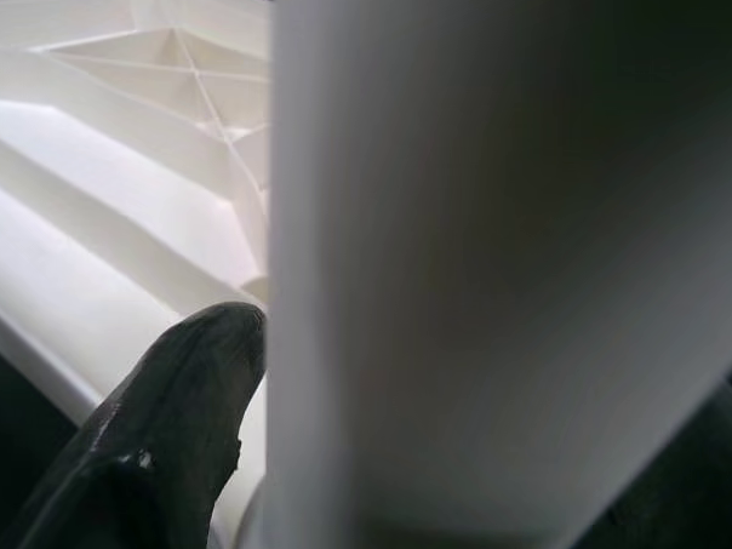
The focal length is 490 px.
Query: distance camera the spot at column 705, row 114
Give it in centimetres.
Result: 7.9 cm
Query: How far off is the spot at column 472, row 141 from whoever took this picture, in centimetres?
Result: 6.1 cm
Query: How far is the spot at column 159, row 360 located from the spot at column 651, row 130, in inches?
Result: 3.5 in
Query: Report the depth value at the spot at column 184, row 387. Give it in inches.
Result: 2.5 in
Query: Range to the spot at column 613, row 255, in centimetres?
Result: 9.1 cm
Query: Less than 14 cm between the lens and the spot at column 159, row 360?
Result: yes
